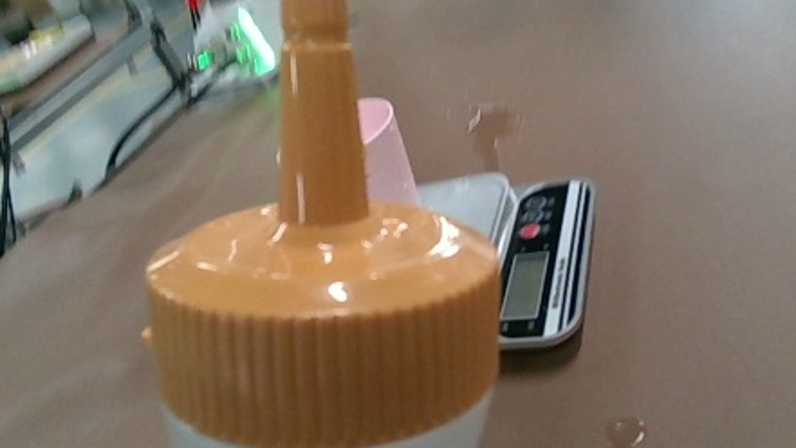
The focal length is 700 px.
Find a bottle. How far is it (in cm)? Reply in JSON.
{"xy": [325, 320], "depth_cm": 7.7}
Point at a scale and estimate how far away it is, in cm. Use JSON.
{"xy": [538, 224], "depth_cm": 44.0}
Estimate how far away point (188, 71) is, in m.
1.009
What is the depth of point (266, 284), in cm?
8.2
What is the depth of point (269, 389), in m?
0.078
